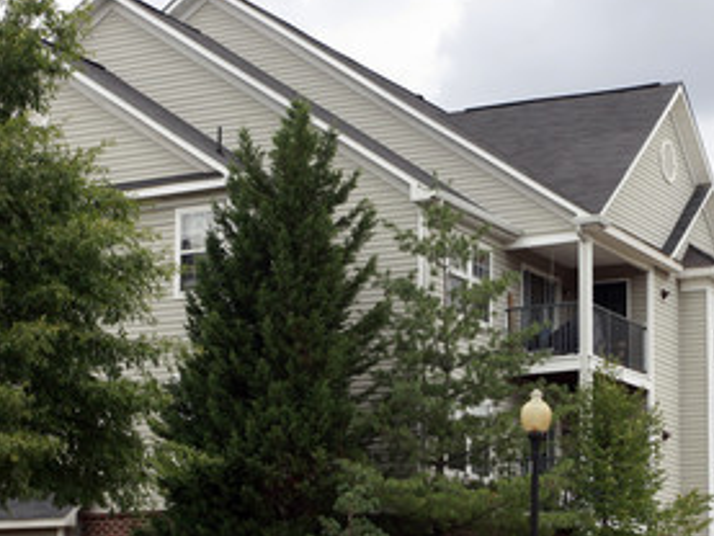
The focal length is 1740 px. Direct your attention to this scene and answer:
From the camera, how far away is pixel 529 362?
30.0m

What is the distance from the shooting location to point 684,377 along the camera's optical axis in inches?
1521

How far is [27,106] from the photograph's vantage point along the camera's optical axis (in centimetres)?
1734

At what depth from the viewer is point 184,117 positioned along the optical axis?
1447 inches

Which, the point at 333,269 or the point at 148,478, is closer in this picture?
the point at 148,478

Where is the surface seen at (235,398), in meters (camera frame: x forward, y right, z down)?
(29.06, -2.01, 2.17)

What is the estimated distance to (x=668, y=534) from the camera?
3149 centimetres

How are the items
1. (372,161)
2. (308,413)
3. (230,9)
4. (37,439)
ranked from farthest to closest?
(230,9) > (372,161) > (308,413) > (37,439)

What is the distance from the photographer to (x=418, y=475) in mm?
28212

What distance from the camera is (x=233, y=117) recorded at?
36.1 metres

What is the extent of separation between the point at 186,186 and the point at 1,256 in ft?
57.2

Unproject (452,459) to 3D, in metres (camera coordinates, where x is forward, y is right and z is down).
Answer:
(29.04, 1.60, 3.22)

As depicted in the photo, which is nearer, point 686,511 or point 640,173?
point 686,511

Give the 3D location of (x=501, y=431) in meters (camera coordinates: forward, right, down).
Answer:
(28.71, 2.40, 2.72)

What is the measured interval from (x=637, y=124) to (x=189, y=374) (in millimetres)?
13787

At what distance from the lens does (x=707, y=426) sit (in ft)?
126

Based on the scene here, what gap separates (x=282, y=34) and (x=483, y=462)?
13.3 metres

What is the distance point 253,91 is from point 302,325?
8.63m

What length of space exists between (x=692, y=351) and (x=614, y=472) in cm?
897

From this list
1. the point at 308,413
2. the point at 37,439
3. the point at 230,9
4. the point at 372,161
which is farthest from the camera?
the point at 230,9

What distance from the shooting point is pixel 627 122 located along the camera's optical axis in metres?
38.7

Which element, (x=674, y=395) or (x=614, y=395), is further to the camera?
(x=674, y=395)

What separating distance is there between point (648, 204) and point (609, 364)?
633 cm
